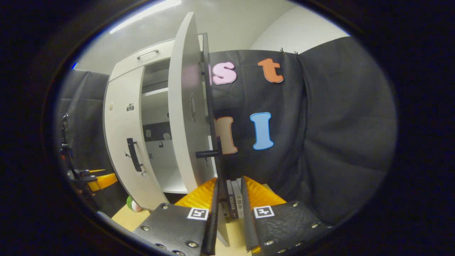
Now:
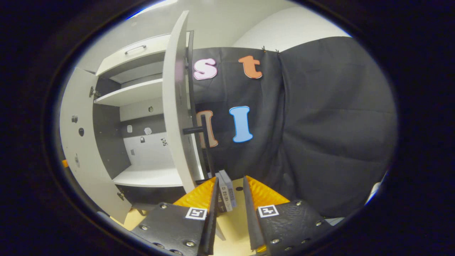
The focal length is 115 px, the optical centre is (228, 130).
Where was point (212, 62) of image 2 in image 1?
[231, 65]
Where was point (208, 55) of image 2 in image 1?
[226, 59]
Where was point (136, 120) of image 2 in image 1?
[155, 125]
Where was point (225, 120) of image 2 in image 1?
[246, 127]
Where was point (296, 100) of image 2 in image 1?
[318, 106]
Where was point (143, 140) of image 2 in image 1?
[161, 145]
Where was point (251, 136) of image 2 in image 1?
[271, 143]
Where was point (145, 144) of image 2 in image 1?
[163, 149]
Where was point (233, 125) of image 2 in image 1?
[253, 132]
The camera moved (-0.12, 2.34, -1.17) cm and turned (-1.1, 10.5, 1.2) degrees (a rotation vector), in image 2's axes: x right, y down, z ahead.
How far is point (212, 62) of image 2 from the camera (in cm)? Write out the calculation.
In image 1: (231, 65)
Lens distortion: too large to triangulate
Depth: about 50.5 cm
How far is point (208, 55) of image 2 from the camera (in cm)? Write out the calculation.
In image 1: (226, 59)
Lens distortion: too large to triangulate
Depth: about 50.3 cm
